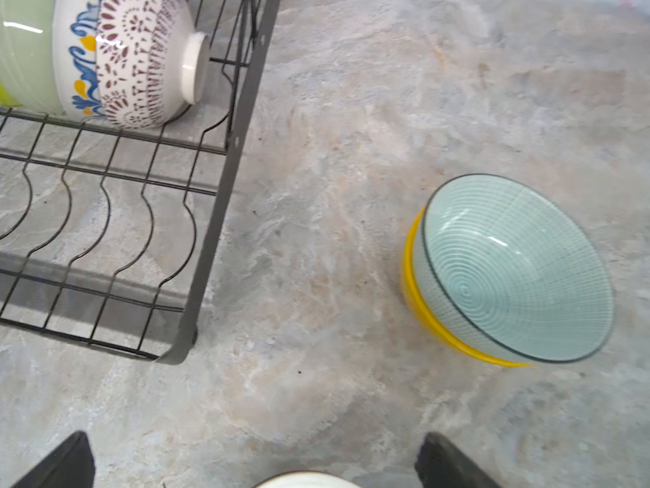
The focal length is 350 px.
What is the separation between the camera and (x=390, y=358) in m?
0.28

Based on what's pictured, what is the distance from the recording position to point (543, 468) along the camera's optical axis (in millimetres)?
270

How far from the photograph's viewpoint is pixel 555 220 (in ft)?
0.85

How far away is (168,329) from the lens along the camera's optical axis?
25.0cm

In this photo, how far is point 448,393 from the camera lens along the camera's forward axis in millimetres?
275

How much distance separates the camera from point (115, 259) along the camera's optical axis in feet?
0.84

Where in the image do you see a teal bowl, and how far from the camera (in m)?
(513,272), 0.276 m

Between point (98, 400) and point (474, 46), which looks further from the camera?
point (474, 46)

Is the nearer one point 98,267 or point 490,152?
point 98,267

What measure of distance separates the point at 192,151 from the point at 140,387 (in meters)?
0.19

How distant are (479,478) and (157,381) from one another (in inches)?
8.90

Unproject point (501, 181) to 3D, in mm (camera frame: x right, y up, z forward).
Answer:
(114, 38, 261)

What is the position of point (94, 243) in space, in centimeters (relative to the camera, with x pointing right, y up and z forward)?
(-18.2, 0.1, 24.4)

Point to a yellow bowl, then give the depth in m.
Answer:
[429, 315], 0.229 m

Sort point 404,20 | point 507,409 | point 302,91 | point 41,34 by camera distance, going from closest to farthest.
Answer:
point 41,34, point 507,409, point 302,91, point 404,20

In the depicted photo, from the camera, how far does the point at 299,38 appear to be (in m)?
0.37

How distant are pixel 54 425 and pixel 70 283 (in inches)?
3.88

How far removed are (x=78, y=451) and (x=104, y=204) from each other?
252mm

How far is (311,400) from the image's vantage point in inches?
10.02
